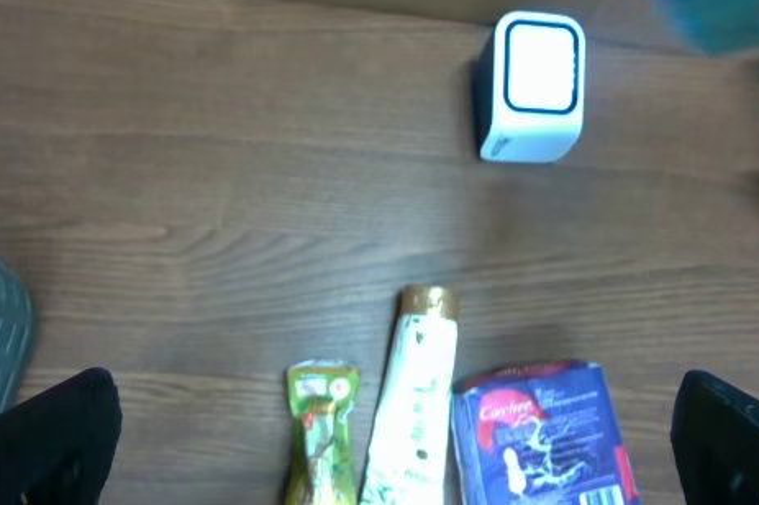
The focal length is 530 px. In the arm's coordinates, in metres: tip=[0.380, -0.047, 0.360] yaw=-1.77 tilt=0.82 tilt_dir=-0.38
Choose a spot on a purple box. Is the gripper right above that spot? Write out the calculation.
Purple box: at (541, 454)
Where the gripper would land: (304, 401)
Offset right in the picture: about 0.177 m
Offset up in the picture: about -0.036 m
Picture right, in the arm's axes = (cos(yaw), sin(yaw)) = (cos(-1.77), sin(-1.77)) = (-0.198, -0.980)
Picture up, in the arm's axes = (-sin(yaw), cos(yaw)) = (0.980, -0.198)
Move = offset right * picture right + offset up * picture up = 0.177 * (-0.198, -0.980) + (-0.036) * (0.980, -0.198) = (-0.070, -0.166) m
Target = tip + move = (0.380, -0.047) + (-0.070, -0.166) = (0.310, -0.213) m
Length of the move = sqrt((-0.070)^2 + (-0.166)^2) = 0.180 m
Lined up (within 0.02 m)? 0.180 >= 0.02, so no
